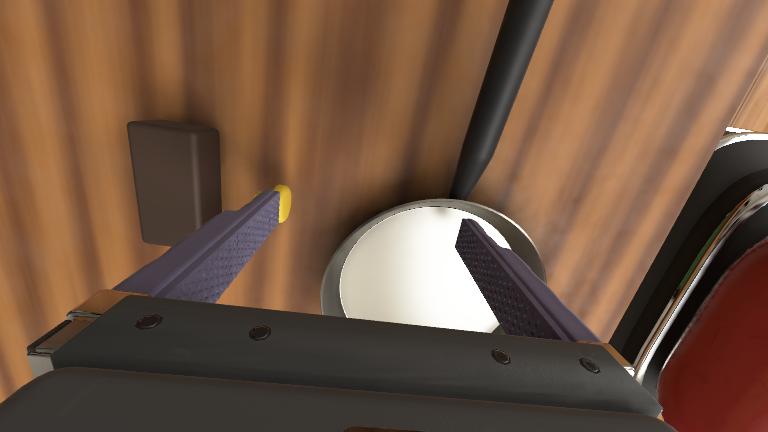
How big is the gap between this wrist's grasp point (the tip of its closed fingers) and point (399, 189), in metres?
0.044

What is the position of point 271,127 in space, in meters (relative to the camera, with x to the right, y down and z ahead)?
(-0.085, -0.067, 0.219)

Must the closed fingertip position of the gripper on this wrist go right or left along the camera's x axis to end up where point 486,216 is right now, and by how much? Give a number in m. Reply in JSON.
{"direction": "right", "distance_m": 0.091}

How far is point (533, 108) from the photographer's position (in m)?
0.218

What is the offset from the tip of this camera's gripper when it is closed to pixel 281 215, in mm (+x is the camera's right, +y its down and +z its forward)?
(-64, -4, -2)

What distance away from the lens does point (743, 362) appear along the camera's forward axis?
30.2 cm

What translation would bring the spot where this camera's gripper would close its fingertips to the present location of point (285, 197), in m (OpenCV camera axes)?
(-0.061, -0.016, -0.001)

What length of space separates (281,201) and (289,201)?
0.017 metres

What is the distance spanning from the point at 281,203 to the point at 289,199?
0.66 inches

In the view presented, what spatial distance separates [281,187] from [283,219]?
2.3 centimetres

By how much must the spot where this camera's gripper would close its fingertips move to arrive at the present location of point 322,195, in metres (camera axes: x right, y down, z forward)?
(-0.041, -0.020, 0.030)

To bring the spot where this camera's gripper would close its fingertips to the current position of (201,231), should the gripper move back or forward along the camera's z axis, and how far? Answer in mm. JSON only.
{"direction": "back", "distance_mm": 80}

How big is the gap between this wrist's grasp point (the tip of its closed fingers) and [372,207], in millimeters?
36

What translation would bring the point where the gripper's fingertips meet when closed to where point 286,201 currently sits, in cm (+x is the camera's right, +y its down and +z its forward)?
(-6.2, -1.4, 0.3)

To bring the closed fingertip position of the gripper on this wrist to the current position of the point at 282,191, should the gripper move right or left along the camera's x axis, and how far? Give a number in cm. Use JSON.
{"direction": "left", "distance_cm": 6.3}

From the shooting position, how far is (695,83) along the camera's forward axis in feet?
0.701

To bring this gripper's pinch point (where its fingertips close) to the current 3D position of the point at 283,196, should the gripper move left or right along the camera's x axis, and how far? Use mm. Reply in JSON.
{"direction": "left", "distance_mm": 62}

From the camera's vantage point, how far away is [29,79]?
20.4 cm

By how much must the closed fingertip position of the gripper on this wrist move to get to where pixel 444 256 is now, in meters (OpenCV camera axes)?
(0.062, 0.032, 0.046)

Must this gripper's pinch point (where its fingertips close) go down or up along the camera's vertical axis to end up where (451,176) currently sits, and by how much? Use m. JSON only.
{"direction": "up", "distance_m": 0.035}
